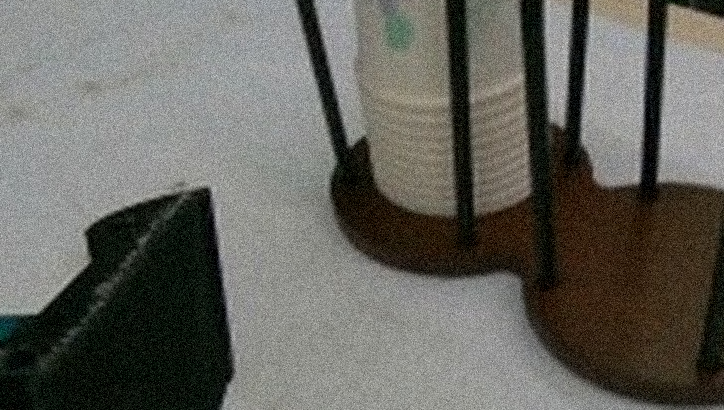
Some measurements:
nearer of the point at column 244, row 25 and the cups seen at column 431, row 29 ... the cups seen at column 431, row 29
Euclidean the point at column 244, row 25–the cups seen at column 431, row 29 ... 26 centimeters
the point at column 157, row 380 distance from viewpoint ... 9 centimeters
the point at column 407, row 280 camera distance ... 32 centimeters
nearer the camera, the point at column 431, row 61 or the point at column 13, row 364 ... the point at column 13, row 364
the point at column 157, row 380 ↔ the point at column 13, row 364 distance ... 2 centimeters
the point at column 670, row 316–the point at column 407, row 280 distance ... 10 centimeters
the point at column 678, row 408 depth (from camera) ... 26 centimeters
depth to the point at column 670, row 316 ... 27 centimeters
